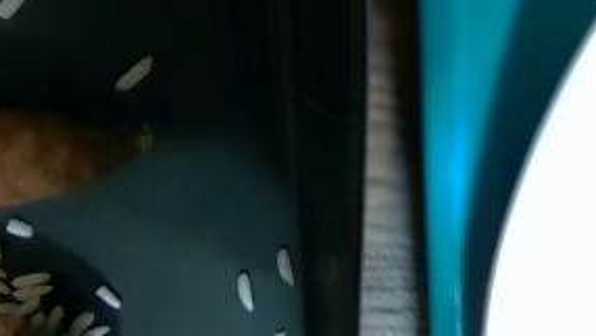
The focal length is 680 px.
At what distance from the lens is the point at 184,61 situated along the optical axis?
0.10m

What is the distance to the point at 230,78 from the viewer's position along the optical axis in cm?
10.2

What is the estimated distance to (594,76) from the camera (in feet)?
0.25

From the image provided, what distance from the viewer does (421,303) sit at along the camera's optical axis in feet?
0.38

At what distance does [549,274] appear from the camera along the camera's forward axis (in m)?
0.09

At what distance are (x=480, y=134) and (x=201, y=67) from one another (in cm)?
4.2

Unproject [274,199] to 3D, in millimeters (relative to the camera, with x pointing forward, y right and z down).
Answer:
(109, -4, 5)

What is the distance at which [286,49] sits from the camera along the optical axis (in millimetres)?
100

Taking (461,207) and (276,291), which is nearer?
(461,207)

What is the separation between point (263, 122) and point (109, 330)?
0.05 metres

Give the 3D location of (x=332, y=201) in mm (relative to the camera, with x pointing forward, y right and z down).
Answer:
(108, 6, 5)

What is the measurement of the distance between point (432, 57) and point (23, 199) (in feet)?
0.21

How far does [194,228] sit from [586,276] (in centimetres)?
6.1

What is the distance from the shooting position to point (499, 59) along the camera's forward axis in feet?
0.28

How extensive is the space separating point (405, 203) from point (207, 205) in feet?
0.10

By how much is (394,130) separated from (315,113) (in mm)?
12

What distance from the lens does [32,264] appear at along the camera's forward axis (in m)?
0.12

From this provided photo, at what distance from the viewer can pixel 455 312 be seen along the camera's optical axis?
3.73 inches

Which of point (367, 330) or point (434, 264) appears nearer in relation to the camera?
point (434, 264)

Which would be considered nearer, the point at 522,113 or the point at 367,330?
the point at 522,113

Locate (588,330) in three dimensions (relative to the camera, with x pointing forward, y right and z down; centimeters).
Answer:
(9.6, 4.3, 2.4)
